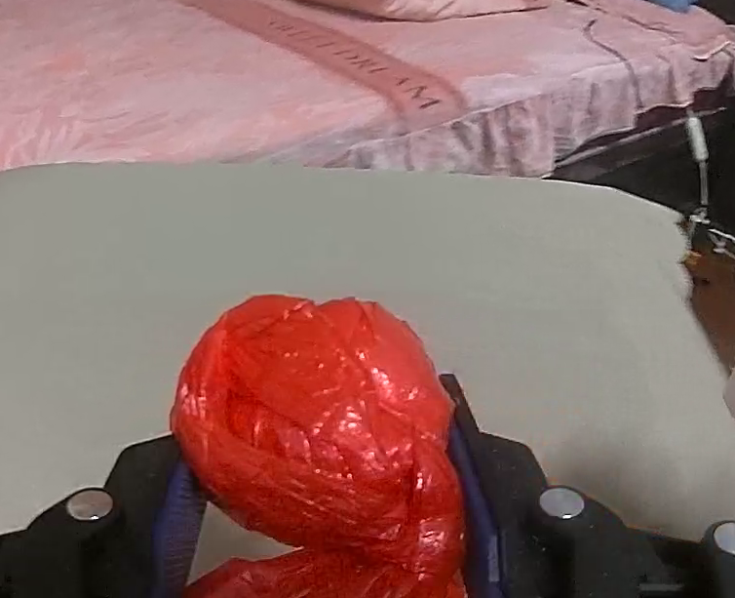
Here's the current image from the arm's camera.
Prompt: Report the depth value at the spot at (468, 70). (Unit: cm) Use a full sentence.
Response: The depth of the spot at (468, 70) is 90.9 centimeters.

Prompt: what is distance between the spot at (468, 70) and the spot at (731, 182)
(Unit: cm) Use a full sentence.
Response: The vector from the spot at (468, 70) to the spot at (731, 182) has a length of 96.4 centimeters.

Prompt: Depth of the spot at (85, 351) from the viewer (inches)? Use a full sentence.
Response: The spot at (85, 351) is at a depth of 11.8 inches.

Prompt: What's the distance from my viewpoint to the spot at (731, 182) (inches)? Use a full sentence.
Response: From the lens, the spot at (731, 182) is about 54.8 inches away.

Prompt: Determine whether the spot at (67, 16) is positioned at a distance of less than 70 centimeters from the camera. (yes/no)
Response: no

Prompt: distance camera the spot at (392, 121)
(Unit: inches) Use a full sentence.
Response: The z-distance from the camera to the spot at (392, 121) is 30.7 inches.

